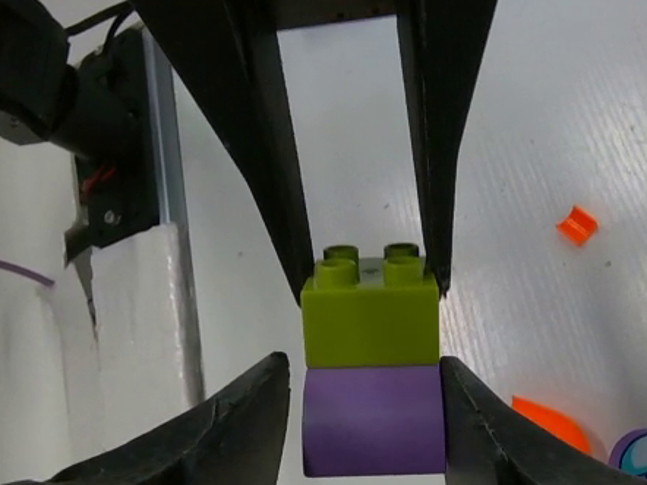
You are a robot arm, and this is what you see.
Would panning the wrist camera slightly left bring the orange clip at 580,224 nearer the image centre?

no

On a slide of this picture viewed from its reverse side, which way from the purple brick at 372,419 is the orange clip at 580,224, left or right?

left

Under the convention that brightness falls off with distance from the lens in a depth image, which object shows up more dimly, the orange clip at 580,224 or the purple brick at 372,419?

the orange clip

